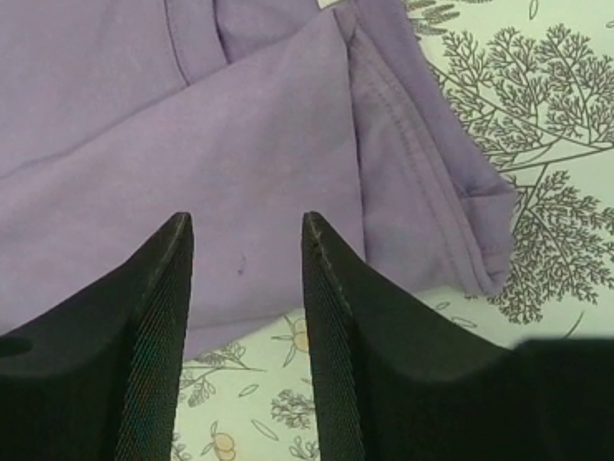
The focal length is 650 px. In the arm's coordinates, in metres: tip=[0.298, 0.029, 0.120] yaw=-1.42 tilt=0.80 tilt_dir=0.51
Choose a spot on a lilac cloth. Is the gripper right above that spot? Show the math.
Lilac cloth: at (24, 27)
Going straight down, the gripper lands at: (345, 159)
Offset right in the picture ~ -0.146 m
Offset up in the picture ~ 0.052 m
Picture right, in the arm's axes = (cos(yaw), sin(yaw)) = (cos(-1.42), sin(-1.42)) = (0.150, -0.989)
Picture up, in the arm's axes = (-sin(yaw), cos(yaw)) = (0.989, 0.150)
Move = offset right * picture right + offset up * picture up = -0.146 * (0.150, -0.989) + 0.052 * (0.989, 0.150) = (0.030, 0.152) m
Target = tip + move = (0.298, 0.029) + (0.030, 0.152) = (0.328, 0.181) m
Length of the move = sqrt(0.030**2 + 0.152**2) = 0.155 m
Lined up (within 0.02 m)? 0.155 >= 0.02, so no
